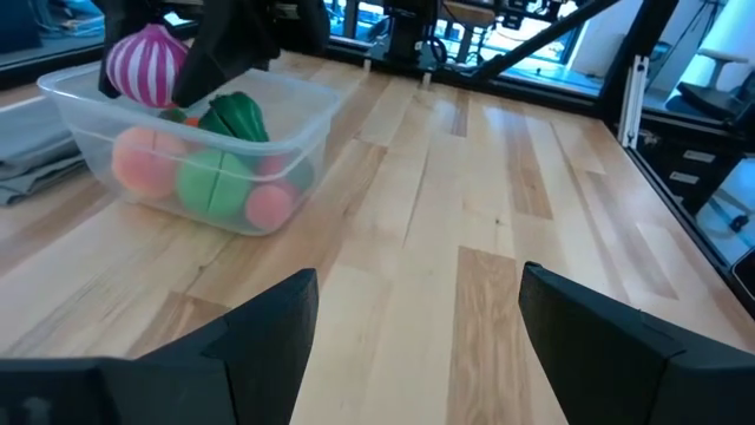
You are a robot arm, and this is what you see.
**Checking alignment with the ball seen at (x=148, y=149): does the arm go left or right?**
left

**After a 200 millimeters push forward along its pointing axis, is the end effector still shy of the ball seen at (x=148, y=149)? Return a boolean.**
false

